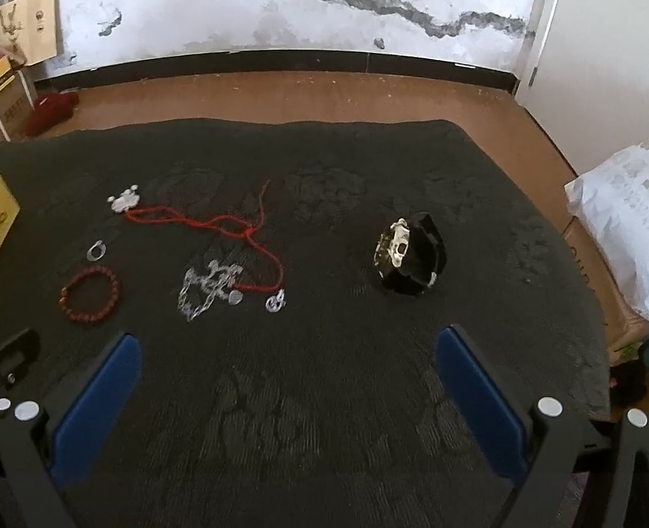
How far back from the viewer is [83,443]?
0.213ft

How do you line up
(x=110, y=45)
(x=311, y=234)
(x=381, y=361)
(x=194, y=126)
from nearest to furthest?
(x=381, y=361) → (x=311, y=234) → (x=194, y=126) → (x=110, y=45)

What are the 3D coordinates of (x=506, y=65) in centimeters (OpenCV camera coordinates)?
(95.7, -97.2, 146.9)

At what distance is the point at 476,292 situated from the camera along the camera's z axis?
1.095ft

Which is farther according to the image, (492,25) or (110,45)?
(492,25)

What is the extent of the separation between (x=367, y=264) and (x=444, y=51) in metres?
1.561

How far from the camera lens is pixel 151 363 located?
265 mm

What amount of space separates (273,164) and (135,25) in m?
1.401

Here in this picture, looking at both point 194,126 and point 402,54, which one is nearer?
point 194,126

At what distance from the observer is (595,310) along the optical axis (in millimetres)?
335

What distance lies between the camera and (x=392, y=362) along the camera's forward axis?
0.288 meters

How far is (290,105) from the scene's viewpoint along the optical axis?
1.298 m

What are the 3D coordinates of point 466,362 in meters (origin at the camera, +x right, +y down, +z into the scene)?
(0.040, 0.028, 0.094)

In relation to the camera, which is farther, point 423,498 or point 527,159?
point 527,159

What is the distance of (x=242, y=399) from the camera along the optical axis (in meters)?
0.259

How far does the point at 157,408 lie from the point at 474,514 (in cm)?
26.3

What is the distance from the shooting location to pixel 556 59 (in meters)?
1.173

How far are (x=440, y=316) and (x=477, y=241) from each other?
108 mm

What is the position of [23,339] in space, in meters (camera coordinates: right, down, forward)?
(-0.154, 0.044, 0.136)

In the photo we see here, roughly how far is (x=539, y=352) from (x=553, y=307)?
2.37 inches

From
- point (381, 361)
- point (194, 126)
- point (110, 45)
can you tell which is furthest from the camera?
point (110, 45)

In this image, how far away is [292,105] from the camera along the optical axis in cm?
130.0

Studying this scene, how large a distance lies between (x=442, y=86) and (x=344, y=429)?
1676 mm
